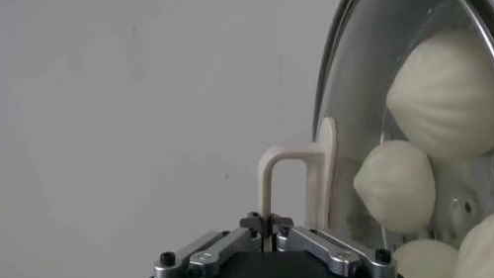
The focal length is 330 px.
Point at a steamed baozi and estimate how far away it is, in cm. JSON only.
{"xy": [448, 93], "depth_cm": 17.8}
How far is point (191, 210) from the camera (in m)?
0.54
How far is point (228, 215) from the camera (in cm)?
54.0
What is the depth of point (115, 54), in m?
0.49
